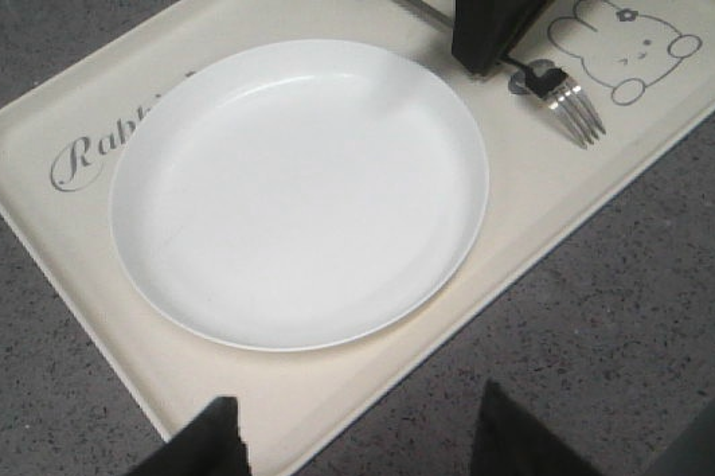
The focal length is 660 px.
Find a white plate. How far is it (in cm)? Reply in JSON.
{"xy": [301, 188], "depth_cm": 33.9}
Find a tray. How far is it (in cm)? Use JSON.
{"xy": [45, 153], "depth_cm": 36.8}
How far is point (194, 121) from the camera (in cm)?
35.9
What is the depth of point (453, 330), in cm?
29.4
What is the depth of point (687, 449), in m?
0.267
